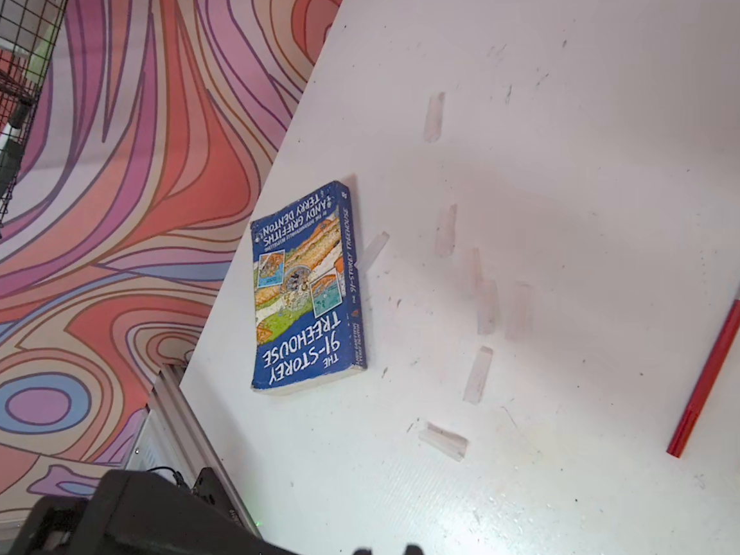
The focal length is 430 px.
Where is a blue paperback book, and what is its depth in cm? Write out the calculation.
Pixel: (308, 298)
Edges: (294, 203), (310, 385)
Span in the image = √((310 − 294)² + (385 − 203)²) = 183 px
True span ≈ 20.1 cm
Depth = focal length × true span / span in the image = 430 × 20.1 / 183 = 47.2 cm
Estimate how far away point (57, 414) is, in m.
0.631
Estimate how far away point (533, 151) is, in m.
0.363
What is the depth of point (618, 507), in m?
0.283
